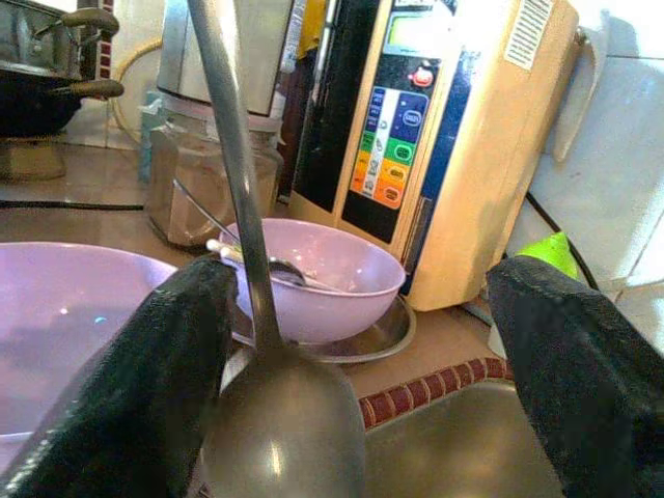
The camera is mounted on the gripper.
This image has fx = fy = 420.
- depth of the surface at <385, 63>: 37cm.
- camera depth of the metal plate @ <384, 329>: 32cm.
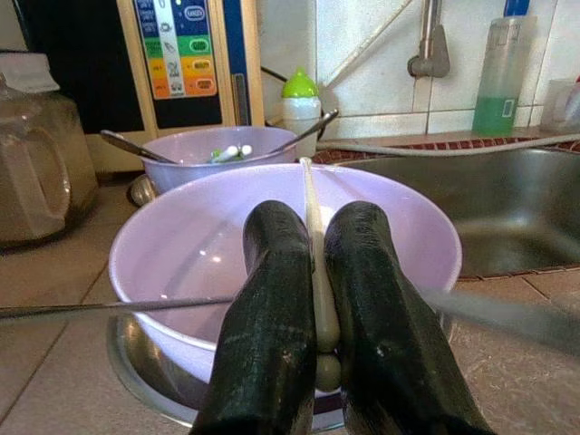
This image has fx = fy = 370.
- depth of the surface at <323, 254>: 10cm.
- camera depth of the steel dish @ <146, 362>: 17cm.
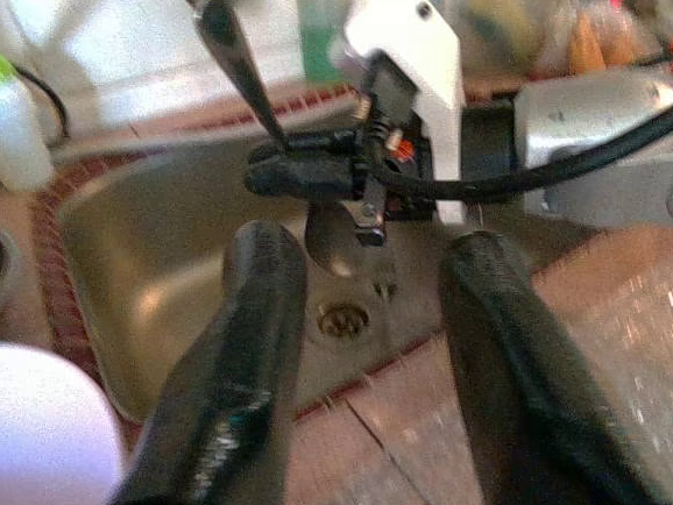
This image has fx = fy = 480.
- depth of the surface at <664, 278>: 24cm.
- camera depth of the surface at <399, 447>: 18cm.
